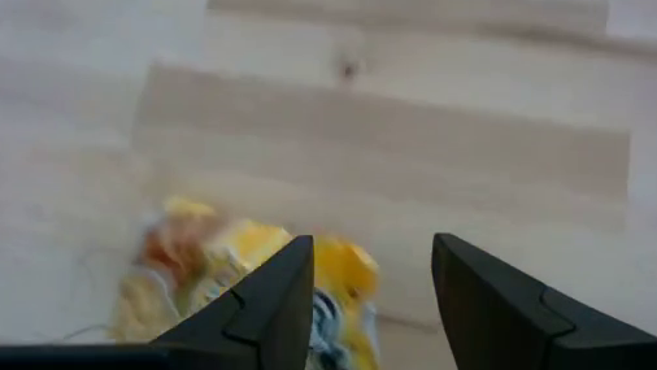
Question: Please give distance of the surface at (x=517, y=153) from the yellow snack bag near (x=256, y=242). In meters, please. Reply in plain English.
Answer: Straight-line distance, the surface at (x=517, y=153) to the yellow snack bag near (x=256, y=242): 0.117 meters.

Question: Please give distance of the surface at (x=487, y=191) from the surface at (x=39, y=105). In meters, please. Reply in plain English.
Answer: Straight-line distance, the surface at (x=487, y=191) to the surface at (x=39, y=105): 0.212 meters.

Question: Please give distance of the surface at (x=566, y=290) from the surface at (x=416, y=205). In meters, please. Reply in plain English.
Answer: Straight-line distance, the surface at (x=566, y=290) to the surface at (x=416, y=205): 0.070 meters.

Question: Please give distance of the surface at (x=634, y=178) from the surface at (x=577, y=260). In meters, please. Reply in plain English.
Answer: Straight-line distance, the surface at (x=634, y=178) to the surface at (x=577, y=260): 0.043 meters.

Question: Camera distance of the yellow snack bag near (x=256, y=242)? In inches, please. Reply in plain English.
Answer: Along the camera's viewing axis, the yellow snack bag near (x=256, y=242) is 5.3 inches out.

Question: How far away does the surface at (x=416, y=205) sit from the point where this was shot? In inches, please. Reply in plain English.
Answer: Looking through the camera, the surface at (x=416, y=205) is about 7.1 inches away.

